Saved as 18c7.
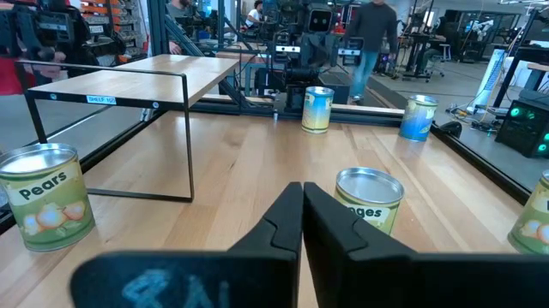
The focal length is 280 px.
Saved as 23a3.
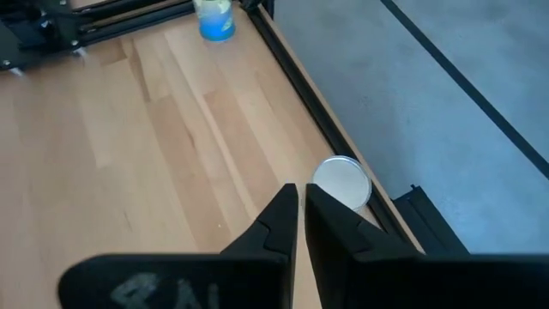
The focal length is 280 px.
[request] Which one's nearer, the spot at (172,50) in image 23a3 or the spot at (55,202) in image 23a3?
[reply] the spot at (55,202) in image 23a3
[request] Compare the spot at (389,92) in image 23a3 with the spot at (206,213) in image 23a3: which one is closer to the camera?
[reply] the spot at (206,213) in image 23a3
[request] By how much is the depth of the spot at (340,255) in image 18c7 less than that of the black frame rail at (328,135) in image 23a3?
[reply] 14.8 inches
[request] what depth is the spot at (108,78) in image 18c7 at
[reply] 16.5 inches
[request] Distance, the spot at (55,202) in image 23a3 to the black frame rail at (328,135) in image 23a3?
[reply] 16.2 inches
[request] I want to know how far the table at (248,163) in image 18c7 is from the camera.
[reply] 20.3 inches
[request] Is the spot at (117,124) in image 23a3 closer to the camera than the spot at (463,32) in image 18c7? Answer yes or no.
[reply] yes
